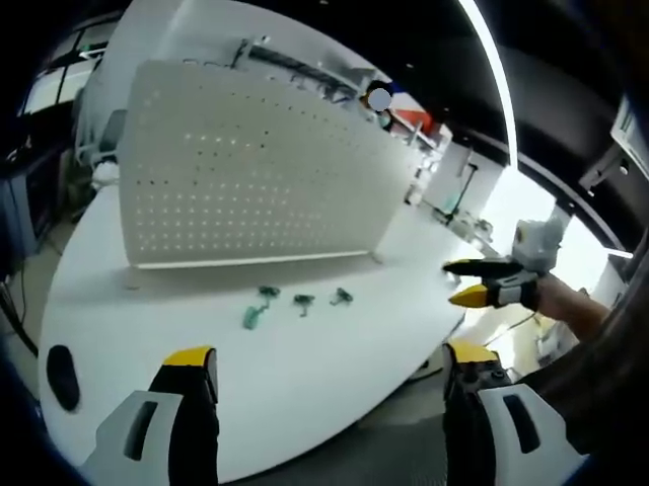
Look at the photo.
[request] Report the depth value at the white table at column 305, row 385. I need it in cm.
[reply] It's 27.6 centimetres away.
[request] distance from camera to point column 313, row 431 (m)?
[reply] Close to 0.213 metres.
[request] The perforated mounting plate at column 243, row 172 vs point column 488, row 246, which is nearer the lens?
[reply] That would be the perforated mounting plate at column 243, row 172.
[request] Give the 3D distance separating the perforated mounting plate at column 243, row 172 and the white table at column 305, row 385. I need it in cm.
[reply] Roughly 36.0 centimetres in a straight line.
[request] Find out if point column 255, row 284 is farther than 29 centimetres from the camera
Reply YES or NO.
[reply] YES
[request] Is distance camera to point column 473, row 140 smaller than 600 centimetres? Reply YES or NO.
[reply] YES
